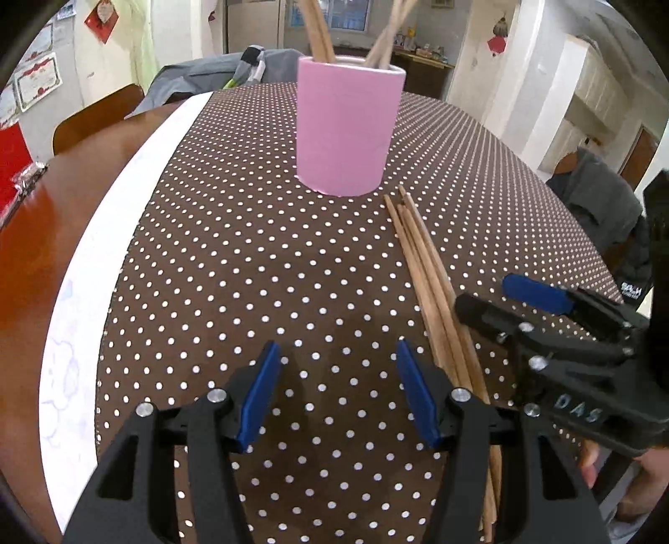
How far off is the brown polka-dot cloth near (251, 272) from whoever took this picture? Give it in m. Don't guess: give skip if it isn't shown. 0.152
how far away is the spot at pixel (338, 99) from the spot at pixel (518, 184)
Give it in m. 0.303
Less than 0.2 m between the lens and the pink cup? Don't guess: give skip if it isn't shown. Yes.
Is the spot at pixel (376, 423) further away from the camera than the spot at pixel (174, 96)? No.
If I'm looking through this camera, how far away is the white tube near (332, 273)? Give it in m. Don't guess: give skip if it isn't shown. skip
